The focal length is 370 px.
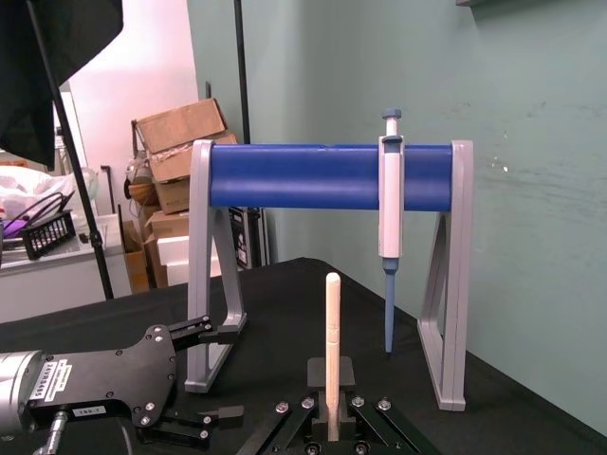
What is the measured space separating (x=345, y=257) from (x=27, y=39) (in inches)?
40.11

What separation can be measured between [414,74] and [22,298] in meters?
1.160

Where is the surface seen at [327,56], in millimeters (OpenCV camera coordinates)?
(60, -523, 1096)

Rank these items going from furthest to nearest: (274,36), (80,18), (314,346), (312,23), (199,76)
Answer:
1. (199,76)
2. (274,36)
3. (312,23)
4. (80,18)
5. (314,346)

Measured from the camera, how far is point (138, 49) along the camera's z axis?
87.01 inches

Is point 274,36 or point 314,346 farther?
point 274,36

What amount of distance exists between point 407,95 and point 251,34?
941 millimetres

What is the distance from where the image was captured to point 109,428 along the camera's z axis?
1.269 ft

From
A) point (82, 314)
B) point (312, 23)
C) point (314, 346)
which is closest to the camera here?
point (314, 346)

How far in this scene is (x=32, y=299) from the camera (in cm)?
101.8

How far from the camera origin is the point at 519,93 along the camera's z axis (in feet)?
2.096

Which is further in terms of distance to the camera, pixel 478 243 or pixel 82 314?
pixel 478 243

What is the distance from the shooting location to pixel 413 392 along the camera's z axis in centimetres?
42.2

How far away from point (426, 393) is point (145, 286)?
6.310 ft

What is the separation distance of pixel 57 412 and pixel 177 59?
2.458m

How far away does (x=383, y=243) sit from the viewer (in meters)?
0.369

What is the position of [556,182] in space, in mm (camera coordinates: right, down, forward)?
(413, -85, 614)

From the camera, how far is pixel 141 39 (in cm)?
220.1

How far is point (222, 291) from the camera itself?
0.682 meters

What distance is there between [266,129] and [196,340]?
1.336m

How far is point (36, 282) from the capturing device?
1010 mm

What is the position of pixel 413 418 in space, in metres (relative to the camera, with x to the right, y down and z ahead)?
(0.112, 0.194, 0.388)

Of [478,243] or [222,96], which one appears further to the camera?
[222,96]
